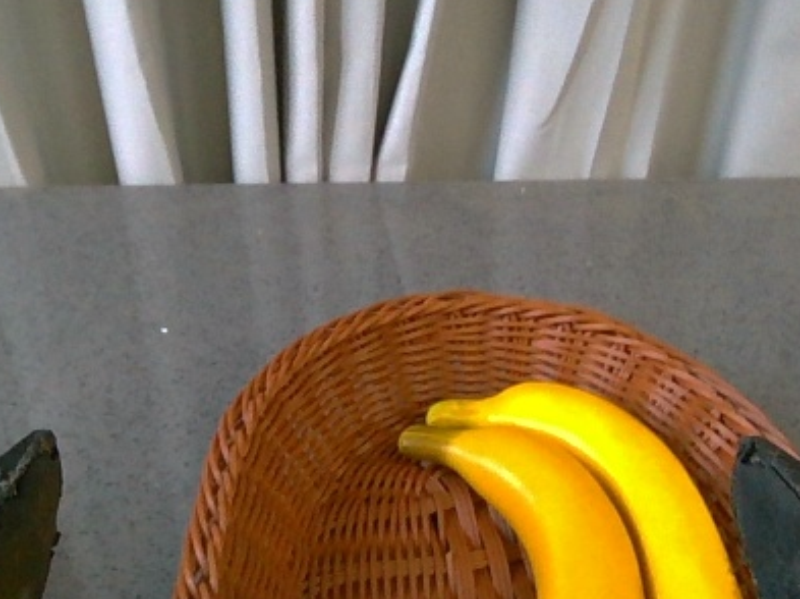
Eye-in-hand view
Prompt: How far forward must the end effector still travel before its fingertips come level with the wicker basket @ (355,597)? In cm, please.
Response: Roughly 14.6cm.

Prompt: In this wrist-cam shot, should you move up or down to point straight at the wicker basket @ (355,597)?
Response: Direction: down.

